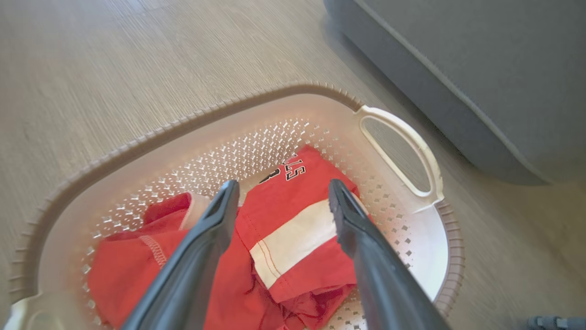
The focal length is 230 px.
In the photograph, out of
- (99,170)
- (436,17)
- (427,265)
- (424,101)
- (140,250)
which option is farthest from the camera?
(424,101)

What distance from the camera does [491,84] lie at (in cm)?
29.7

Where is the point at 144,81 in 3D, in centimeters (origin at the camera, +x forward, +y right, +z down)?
(35.5, -23.5, -12.3)

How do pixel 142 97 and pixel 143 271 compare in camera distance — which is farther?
pixel 142 97

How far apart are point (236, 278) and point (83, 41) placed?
44.9 centimetres

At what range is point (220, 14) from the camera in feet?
1.490

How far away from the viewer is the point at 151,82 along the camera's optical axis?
0.357m

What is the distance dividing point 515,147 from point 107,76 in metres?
0.625

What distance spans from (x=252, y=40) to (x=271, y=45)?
1.50 inches

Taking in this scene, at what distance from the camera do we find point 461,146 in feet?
1.294

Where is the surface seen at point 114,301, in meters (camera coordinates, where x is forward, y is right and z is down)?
(0.149, -0.123, 0.100)

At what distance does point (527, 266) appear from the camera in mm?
384

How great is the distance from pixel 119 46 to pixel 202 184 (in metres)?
0.321

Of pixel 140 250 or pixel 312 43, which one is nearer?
pixel 140 250

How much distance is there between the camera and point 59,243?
0.452ft

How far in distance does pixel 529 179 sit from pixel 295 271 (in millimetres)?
397

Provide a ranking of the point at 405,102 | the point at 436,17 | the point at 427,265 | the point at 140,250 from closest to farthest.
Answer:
the point at 140,250 → the point at 427,265 → the point at 436,17 → the point at 405,102

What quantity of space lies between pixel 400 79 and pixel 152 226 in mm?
445

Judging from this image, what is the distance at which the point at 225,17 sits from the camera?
45.4cm

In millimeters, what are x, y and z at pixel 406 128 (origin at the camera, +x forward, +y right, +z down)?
(200, 104, -27)

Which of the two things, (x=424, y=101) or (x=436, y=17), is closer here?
(x=436, y=17)

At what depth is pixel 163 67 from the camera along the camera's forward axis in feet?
1.224

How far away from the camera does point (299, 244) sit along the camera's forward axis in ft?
0.695
